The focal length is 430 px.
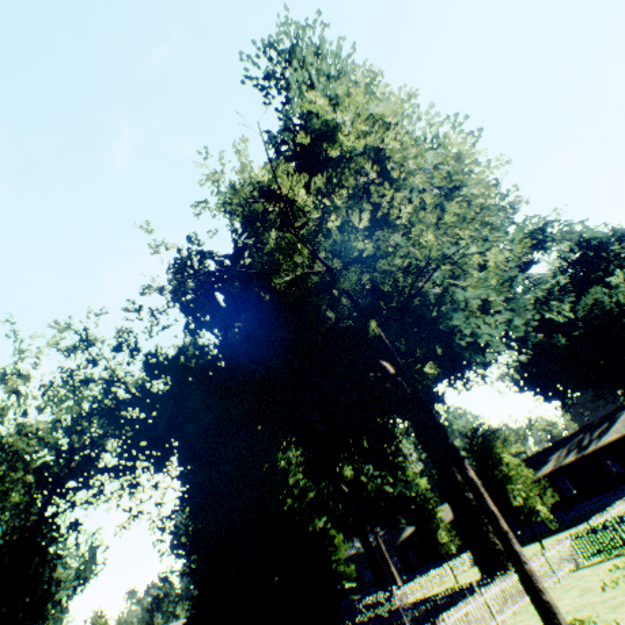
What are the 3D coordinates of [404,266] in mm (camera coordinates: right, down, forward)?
(3503, -1825, 16757)

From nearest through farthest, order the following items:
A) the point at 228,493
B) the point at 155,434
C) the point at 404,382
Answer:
the point at 404,382 → the point at 155,434 → the point at 228,493

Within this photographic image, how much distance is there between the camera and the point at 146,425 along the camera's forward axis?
21220mm

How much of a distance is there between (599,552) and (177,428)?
21179mm

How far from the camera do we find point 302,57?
2750cm

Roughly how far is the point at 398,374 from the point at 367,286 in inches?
167

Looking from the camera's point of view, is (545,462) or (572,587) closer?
(572,587)

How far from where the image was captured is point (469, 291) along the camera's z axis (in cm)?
2058

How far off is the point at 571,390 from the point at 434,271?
4817cm

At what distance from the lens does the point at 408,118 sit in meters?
23.8

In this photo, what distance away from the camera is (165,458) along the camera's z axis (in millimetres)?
23386

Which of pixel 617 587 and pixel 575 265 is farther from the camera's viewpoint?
pixel 575 265

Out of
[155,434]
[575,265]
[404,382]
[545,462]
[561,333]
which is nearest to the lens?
[404,382]

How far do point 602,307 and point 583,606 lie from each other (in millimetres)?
48394

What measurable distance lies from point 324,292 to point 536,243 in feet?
110

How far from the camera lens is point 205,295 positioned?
19814 millimetres

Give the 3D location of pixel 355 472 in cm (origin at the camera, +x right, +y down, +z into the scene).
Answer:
(629, 2354, 6805)

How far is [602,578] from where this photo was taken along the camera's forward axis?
61.1 ft

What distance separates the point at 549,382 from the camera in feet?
174

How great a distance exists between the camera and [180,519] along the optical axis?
3178 inches

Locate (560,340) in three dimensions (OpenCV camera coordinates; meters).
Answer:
(28.78, 2.95, 52.20)

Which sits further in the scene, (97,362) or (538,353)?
(538,353)

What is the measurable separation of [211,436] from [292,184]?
15139 mm
